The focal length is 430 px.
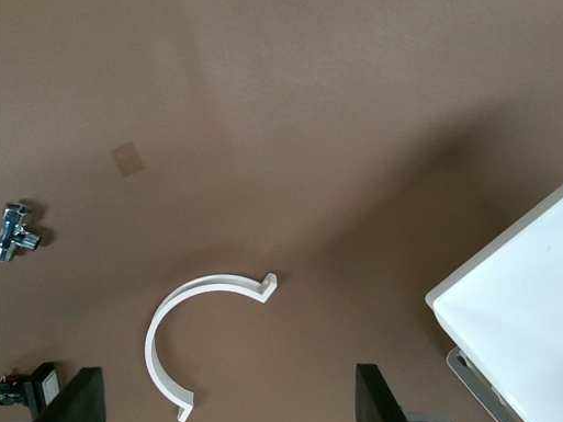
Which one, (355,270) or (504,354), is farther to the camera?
(355,270)

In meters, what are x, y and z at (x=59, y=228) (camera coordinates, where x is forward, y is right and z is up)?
(0.413, -0.222, -0.018)

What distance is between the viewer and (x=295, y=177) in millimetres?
437

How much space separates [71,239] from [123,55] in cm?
18.8

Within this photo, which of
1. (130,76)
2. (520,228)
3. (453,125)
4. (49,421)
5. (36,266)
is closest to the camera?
(49,421)

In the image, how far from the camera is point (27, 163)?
1.293 ft

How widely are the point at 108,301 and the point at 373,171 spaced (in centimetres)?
31.1

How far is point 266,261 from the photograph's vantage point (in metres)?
0.46

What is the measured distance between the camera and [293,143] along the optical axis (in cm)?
42.9

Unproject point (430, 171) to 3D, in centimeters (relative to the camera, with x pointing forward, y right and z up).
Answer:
(45.8, 15.7, 4.2)

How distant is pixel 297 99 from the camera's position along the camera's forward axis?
0.42m

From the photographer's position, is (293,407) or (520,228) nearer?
(520,228)

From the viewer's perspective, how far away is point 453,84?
43.9cm

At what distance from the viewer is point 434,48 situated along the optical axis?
0.43m

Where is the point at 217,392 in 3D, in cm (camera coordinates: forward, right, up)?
(48.5, -7.4, -21.1)

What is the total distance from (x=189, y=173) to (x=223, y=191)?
38 millimetres

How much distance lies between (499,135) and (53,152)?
0.46 meters

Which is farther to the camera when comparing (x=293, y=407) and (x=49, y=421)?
(x=293, y=407)

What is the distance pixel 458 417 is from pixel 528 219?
38.7 cm

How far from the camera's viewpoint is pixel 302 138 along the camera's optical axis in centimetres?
42.9

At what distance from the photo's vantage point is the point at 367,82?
42.5 centimetres

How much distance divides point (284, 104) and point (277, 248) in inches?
5.84

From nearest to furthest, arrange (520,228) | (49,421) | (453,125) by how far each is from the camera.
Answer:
1. (49,421)
2. (520,228)
3. (453,125)
